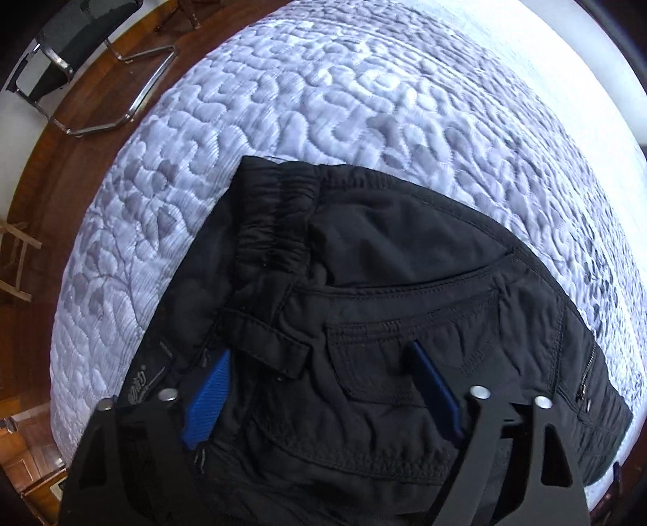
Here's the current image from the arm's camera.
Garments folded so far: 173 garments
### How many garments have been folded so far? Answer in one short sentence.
So far, 173 garments have been folded.

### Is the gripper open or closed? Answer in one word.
Open

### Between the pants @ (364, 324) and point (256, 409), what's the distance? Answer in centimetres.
Roughly 7.1 centimetres.

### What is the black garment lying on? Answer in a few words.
A quilted bed cover

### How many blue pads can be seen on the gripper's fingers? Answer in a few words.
Two blue pads

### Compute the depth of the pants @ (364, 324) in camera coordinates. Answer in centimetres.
Close to 11.4 centimetres.

